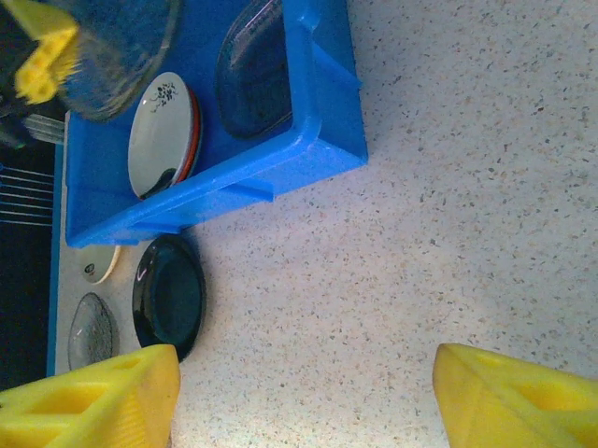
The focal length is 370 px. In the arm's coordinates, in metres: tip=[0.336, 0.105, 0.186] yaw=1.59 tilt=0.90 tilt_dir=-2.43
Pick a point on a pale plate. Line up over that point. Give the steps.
Pale plate: at (163, 121)
Going straight down, the gripper lands at: (480, 322)
Gap right in the image: about -0.334 m
Gap up in the image: about 0.231 m
Image right, in the arm's axes = (cos(yaw), sin(yaw)) = (cos(1.59), sin(1.59)) = (-0.019, 1.000)
Image up, in the arm's axes = (-sin(yaw), cos(yaw)) = (-1.000, -0.019)
Move = gap right * image right + gap up * image up = -0.334 * (-0.019, 1.000) + 0.231 * (-1.000, -0.019) = (-0.225, -0.338) m
New position = tip + move = (0.336, 0.105) + (-0.225, -0.338) = (0.111, -0.233) m
Distance to move = sqrt((-0.225)^2 + (-0.338)^2) = 0.406 m
Lined up before moving (within 0.02 m)? 0.406 >= 0.02, so no
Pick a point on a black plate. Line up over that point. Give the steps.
Black plate: at (169, 287)
Going straight down, the gripper lands at: (480, 322)
Gap right in the image: about -0.341 m
Gap up in the image: about 0.031 m
Image right, in the arm's axes = (cos(yaw), sin(yaw)) = (cos(1.59), sin(1.59)) = (-0.019, 1.000)
Image up, in the arm's axes = (-sin(yaw), cos(yaw)) = (-1.000, -0.019)
Move = gap right * image right + gap up * image up = -0.341 * (-0.019, 1.000) + 0.031 * (-1.000, -0.019) = (-0.025, -0.342) m
New position = tip + move = (0.336, 0.105) + (-0.025, -0.342) = (0.311, -0.237) m
Distance to move = sqrt((-0.025)^2 + (-0.342)^2) = 0.343 m
Lined up before moving (within 0.02 m)? 0.343 >= 0.02, so no
